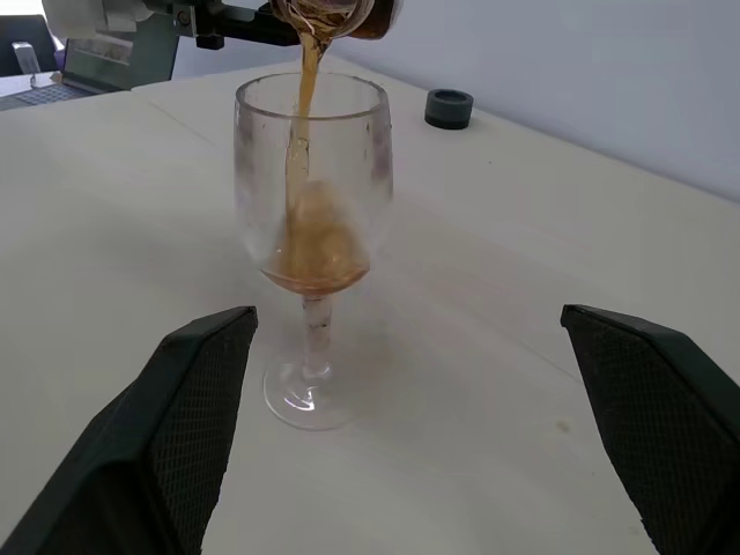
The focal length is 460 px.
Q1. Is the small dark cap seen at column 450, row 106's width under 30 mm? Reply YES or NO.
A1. NO.

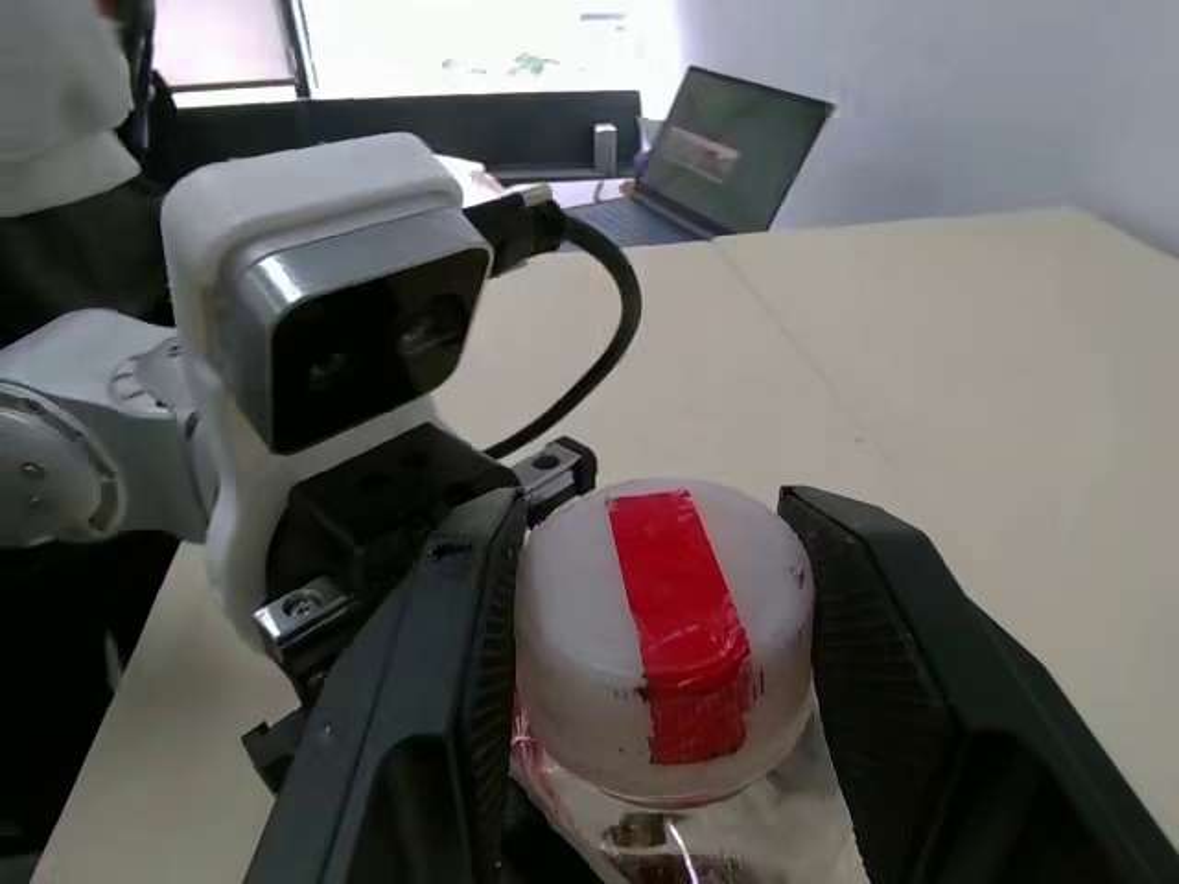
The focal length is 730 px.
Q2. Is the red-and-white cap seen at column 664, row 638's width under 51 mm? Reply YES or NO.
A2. YES.

